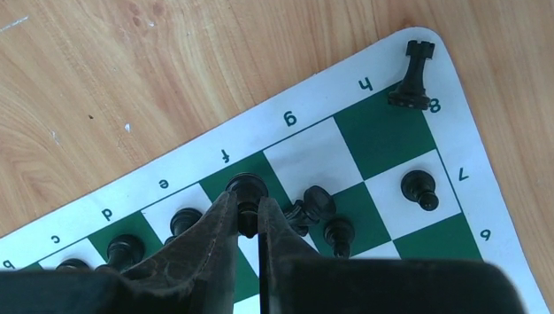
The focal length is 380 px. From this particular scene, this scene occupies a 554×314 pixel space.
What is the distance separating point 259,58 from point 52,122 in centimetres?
11.0

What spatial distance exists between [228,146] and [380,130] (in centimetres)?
7.3

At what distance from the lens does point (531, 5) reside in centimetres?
16.1

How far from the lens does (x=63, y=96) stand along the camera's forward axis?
182mm

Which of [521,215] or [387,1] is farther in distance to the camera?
[521,215]

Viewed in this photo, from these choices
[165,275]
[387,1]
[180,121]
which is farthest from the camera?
[180,121]

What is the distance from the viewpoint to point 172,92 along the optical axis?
17.9cm

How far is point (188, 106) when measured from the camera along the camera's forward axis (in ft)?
0.59

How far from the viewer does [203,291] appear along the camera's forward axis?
0.07m

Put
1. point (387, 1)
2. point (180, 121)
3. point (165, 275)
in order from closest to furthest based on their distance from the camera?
point (165, 275) → point (387, 1) → point (180, 121)

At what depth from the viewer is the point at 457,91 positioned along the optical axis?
17.3 cm

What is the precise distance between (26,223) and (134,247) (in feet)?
0.21

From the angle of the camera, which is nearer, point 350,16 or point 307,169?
point 350,16

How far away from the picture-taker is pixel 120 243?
0.20m

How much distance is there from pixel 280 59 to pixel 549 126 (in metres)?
0.13

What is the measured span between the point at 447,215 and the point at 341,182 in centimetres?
5.6

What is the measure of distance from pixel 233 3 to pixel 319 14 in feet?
0.12

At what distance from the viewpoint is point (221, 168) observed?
0.19 meters

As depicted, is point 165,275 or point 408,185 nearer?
point 165,275

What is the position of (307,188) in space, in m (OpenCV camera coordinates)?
(0.015, 0.015, 0.185)

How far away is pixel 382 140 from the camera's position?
0.595 ft

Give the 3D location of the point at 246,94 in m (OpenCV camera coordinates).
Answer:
(-0.014, -0.029, 0.178)

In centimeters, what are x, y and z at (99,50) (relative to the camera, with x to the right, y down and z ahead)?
(-8.3, -5.0, 17.4)
